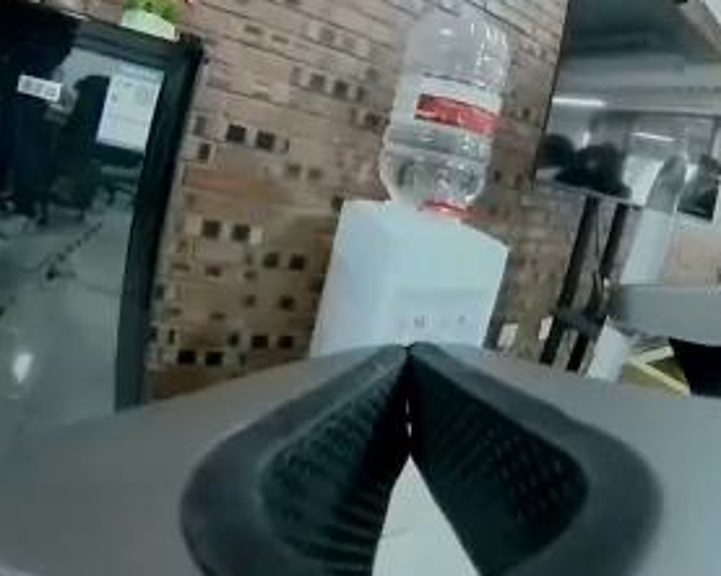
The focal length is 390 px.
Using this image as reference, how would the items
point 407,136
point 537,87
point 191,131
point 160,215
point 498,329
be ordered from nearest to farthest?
1. point 160,215
2. point 407,136
3. point 191,131
4. point 537,87
5. point 498,329

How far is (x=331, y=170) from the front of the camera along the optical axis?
1083mm

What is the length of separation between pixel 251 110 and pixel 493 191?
35.29 inches

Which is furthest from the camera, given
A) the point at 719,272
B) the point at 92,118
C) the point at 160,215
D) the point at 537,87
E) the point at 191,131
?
the point at 719,272

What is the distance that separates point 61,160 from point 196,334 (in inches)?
28.84

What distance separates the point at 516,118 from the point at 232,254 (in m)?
1.082

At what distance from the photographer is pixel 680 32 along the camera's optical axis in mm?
927

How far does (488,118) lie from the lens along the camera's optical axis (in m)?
0.776

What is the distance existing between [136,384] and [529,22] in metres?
1.577

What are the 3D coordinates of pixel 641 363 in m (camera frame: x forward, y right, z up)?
(1.169, 0.899, -0.309)

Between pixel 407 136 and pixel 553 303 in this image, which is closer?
pixel 407 136

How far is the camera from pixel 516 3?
1084 millimetres

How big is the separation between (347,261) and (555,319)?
86.2 centimetres

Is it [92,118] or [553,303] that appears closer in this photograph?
[92,118]

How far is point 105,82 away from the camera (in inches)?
17.70

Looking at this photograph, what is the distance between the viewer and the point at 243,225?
3.462 ft

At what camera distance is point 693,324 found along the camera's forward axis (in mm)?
182

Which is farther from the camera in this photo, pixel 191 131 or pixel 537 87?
pixel 537 87

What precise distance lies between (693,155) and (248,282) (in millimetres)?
1709

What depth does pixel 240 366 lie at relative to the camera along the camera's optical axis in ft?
4.082

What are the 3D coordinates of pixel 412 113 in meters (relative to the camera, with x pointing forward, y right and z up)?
(0.778, 0.108, 0.367)

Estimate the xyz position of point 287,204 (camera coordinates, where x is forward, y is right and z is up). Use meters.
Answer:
(1.077, -0.204, 0.221)

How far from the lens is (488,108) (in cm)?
76.4
